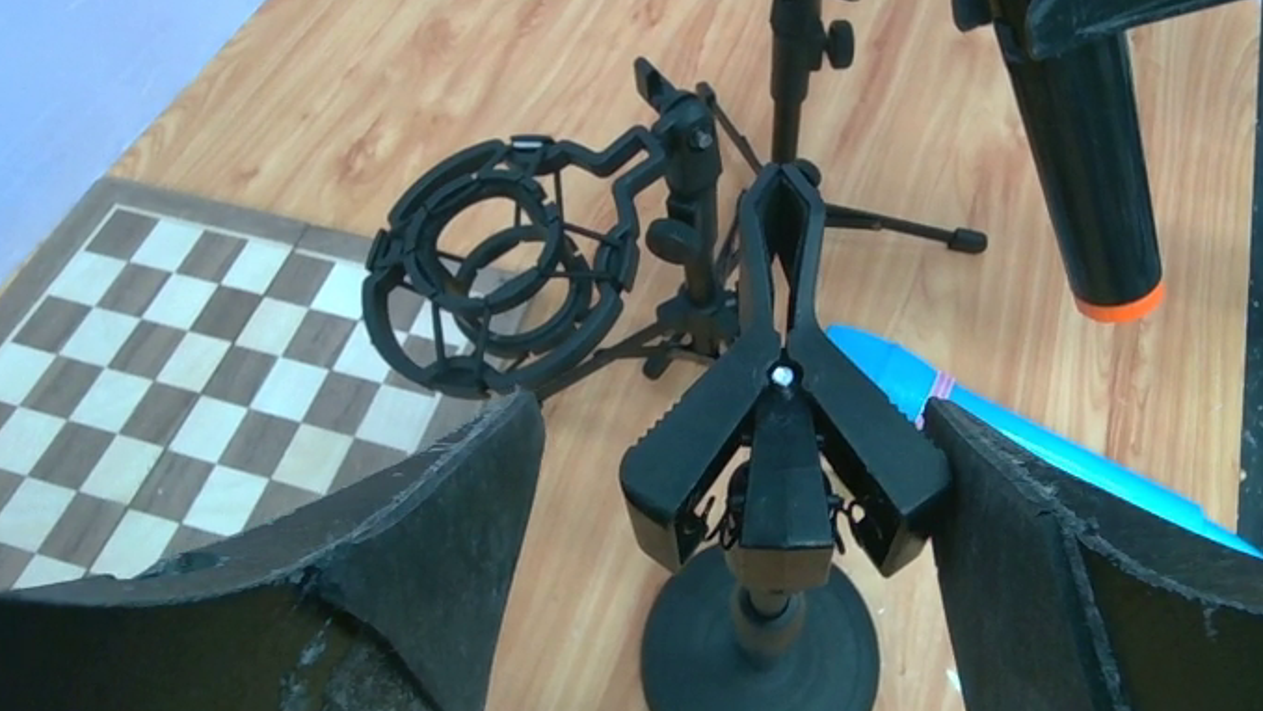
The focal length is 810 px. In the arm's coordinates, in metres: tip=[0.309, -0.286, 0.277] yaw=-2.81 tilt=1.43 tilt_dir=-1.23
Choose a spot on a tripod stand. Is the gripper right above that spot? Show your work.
Tripod stand: at (808, 34)
Where the gripper would land: (726, 412)
Offset right in the image ≈ 0.027 m
Offset up in the image ≈ 0.226 m
Image right, in the arm's axes = (cos(yaw), sin(yaw)) = (cos(-2.81), sin(-2.81)) = (-0.946, -0.326)
Image up, in the arm's axes = (-sin(yaw), cos(yaw)) = (0.326, -0.946)
Move = offset right · image right + offset up · image up = 0.027 · (-0.946, -0.326) + 0.226 · (0.326, -0.946) = (0.048, -0.223) m
Goal = tip + move = (0.309, -0.286) + (0.048, -0.223) = (0.357, -0.509) m
Length of the move = √(0.048² + (-0.223)²) = 0.228 m
Lined up (within 0.02 m)? 0.228 ≥ 0.02, so no
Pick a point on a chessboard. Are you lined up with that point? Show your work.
Chessboard: at (153, 367)
Where the gripper would land: (726, 412)
Offset right in the image ≈ -0.318 m
Offset up in the image ≈ 0.131 m
Image right, in the arm's axes = (cos(yaw), sin(yaw)) = (cos(-2.81), sin(-2.81)) = (-0.946, -0.326)
Image up, in the arm's axes = (-sin(yaw), cos(yaw)) = (0.326, -0.946)
Move = offset right · image right + offset up · image up = -0.318 · (-0.946, -0.326) + 0.131 · (0.326, -0.946) = (0.344, -0.020) m
Goal = tip + move = (0.309, -0.286) + (0.344, -0.020) = (0.653, -0.306) m
Length of the move = √(0.344² + (-0.020)²) = 0.345 m
Lined up (within 0.02 m)? 0.345 ≥ 0.02, so no
